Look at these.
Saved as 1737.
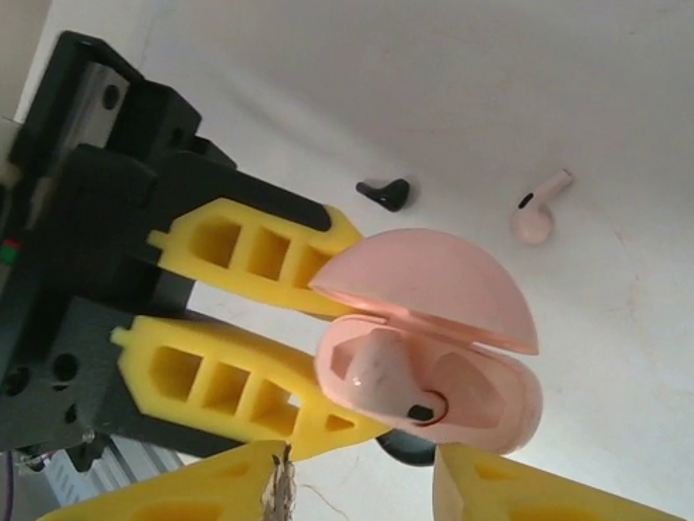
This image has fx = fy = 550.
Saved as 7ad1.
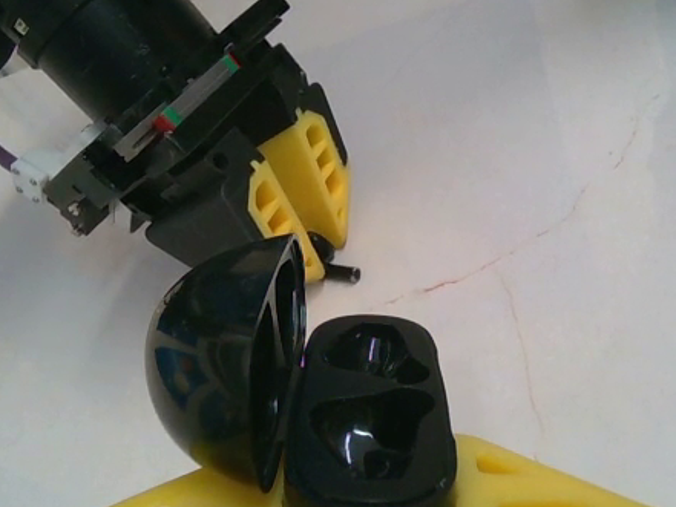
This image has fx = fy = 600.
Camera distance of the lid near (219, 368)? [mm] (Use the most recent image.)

The camera is 65 millimeters from the lid near (219, 368).

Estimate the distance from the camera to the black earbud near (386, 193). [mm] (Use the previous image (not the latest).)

It's 263 millimeters away.

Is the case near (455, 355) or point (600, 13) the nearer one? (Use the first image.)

The case near (455, 355) is nearer.

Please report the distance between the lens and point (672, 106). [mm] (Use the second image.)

Estimated at 240 millimeters.

